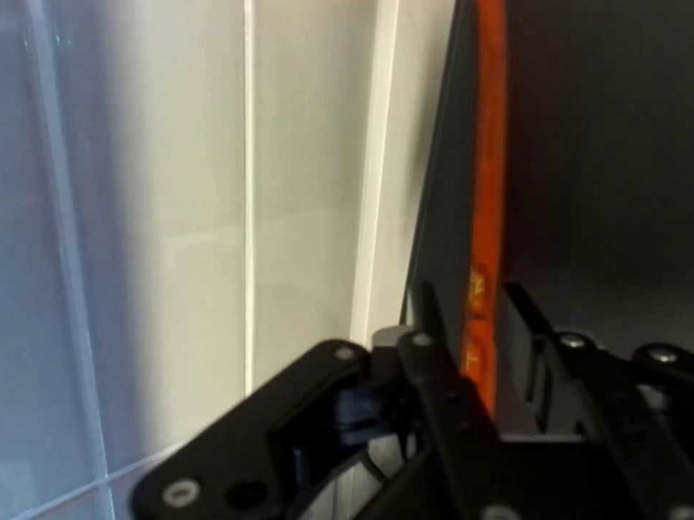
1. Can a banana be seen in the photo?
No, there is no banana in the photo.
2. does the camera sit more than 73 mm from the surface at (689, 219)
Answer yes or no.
Yes.
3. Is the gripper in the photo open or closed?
Partly open
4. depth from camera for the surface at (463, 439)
86 mm.
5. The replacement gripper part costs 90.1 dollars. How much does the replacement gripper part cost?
The replacement gripper part costs 90.1 dollars.
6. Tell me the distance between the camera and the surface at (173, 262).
324 mm.
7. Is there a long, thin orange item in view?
Yes, a long, thin orange item is in view.
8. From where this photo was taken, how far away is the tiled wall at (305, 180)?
376 mm.
